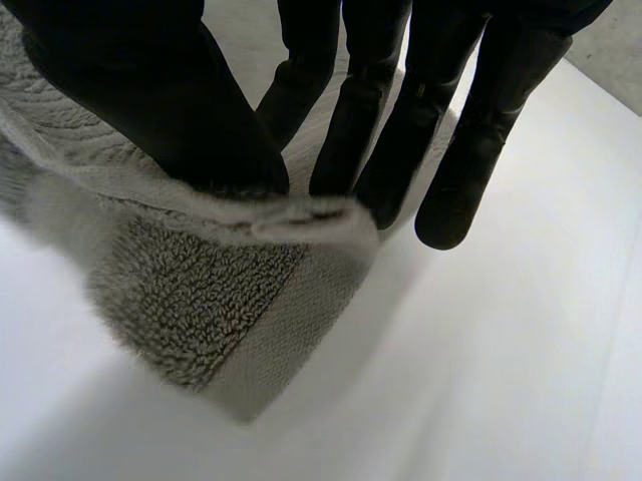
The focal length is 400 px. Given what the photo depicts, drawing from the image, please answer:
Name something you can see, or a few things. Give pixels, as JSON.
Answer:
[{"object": "towel", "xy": [192, 281]}]

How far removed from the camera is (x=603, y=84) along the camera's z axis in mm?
521

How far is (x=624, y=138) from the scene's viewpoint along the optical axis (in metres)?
0.46

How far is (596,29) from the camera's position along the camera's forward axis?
19.66 inches

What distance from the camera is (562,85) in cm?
48.4

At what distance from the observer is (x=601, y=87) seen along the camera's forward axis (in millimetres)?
525

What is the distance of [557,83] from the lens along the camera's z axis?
48.2 centimetres

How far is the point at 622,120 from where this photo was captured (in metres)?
0.48
